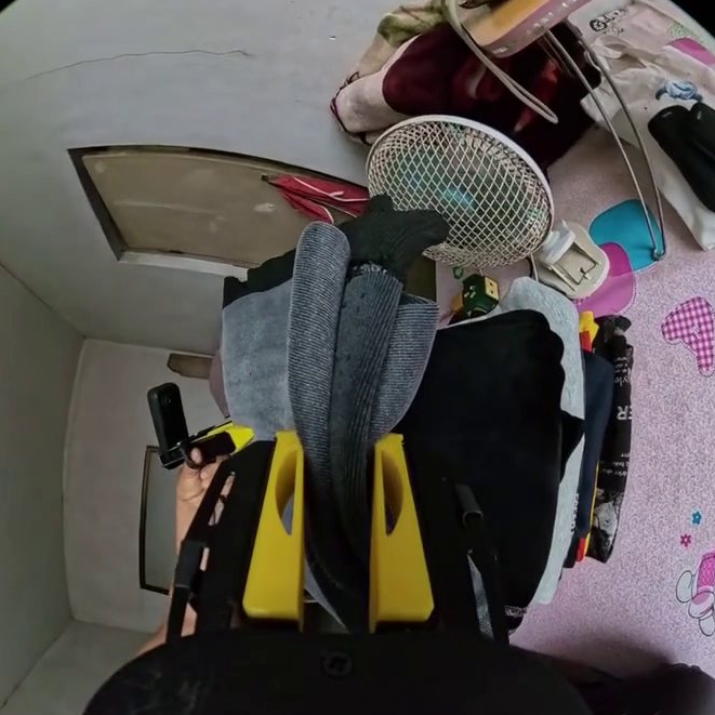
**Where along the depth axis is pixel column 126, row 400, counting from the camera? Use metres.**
2.810 m

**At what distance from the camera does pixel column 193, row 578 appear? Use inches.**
2.0 in

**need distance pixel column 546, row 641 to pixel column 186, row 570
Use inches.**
19.8 in

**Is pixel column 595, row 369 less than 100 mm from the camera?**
no

